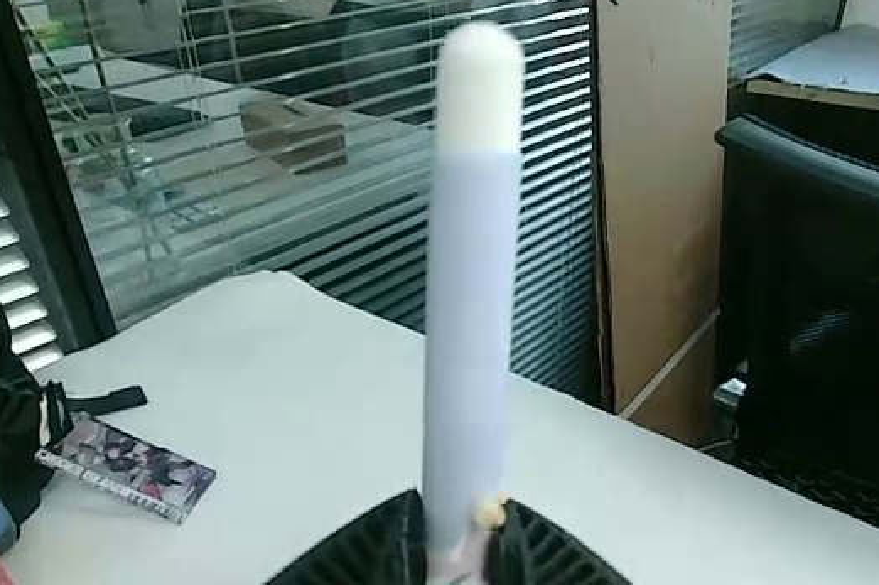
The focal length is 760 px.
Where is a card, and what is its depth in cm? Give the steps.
Location: (125, 466)
Endpoints: (65, 438), (200, 499)
Apparent span = sqrt((200 - 65)**2 + (499 - 438)**2) = 148 px
Actual span ~ 9.4 cm
Depth = focal length * actual span / apparent span = 760 * 9.4 / 148 = 48.3 cm
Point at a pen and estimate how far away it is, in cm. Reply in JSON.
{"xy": [471, 263], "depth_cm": 11.7}
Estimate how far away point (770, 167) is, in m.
0.487
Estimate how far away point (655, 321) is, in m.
1.248
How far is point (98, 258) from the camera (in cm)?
66.9
